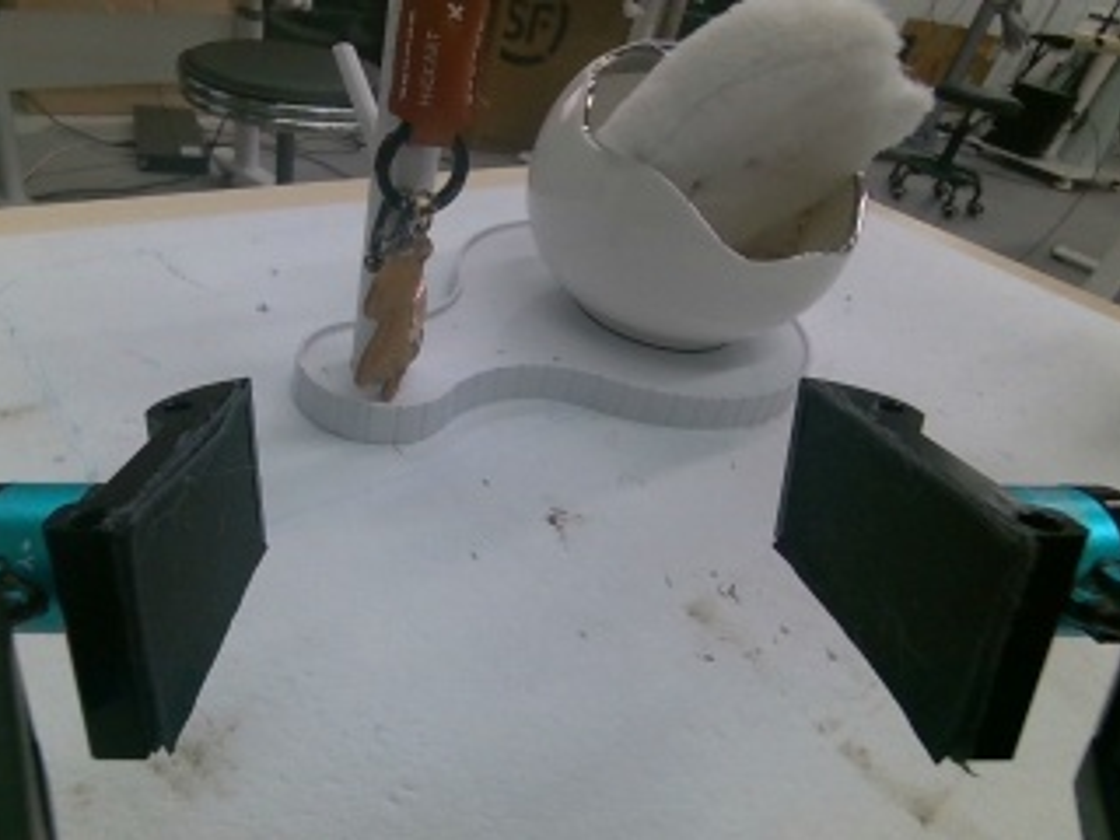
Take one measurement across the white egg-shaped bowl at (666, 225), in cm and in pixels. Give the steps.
Actual span ≈ 12.4 cm
Opposite edges: (542, 123), (809, 302)
Span in the image = sqrt((809 - 542)^2 + (302 - 123)^2) = 321 px
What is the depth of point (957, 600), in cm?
7.4
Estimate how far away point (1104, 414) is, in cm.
38.9
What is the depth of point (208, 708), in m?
0.168
